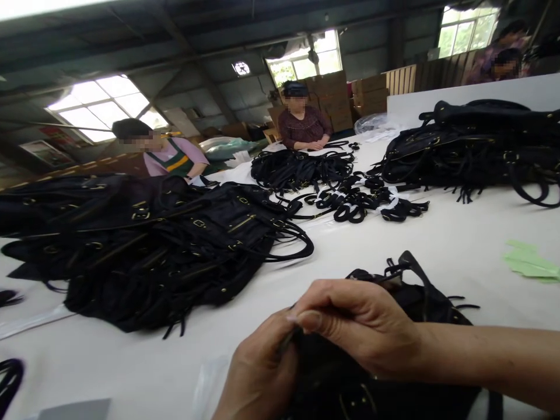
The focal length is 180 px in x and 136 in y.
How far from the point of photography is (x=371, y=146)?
1166 millimetres

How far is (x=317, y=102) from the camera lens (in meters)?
3.69

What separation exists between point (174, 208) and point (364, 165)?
893 mm

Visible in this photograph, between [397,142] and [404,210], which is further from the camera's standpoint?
[397,142]

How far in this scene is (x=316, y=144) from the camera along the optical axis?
1492 millimetres

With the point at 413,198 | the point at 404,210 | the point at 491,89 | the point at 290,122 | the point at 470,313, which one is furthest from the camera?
the point at 290,122

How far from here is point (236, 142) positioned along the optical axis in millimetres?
5343

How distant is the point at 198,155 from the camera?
1595 millimetres

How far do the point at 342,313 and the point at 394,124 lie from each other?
5.410 feet

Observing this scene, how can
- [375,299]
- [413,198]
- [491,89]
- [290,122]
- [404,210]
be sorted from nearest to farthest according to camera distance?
[375,299] → [404,210] → [413,198] → [491,89] → [290,122]

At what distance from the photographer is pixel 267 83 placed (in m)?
5.53

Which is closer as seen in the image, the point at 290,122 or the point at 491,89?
the point at 491,89

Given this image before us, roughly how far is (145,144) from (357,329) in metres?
1.88

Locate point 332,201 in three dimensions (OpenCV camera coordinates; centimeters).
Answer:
(20.0, -4.2, 66.5)

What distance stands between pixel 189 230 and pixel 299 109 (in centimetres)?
150.2

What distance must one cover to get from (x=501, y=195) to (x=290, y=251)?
698mm

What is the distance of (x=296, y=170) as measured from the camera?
977 millimetres

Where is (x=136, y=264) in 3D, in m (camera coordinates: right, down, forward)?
(-0.352, 0.182, 0.548)

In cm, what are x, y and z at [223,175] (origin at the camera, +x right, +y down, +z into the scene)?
(-41.9, -35.5, 153.9)

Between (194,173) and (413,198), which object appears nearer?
(413,198)

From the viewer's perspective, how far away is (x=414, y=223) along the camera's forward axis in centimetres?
47.9

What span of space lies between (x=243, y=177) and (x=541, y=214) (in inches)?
49.75

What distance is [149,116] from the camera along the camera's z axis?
6.89m
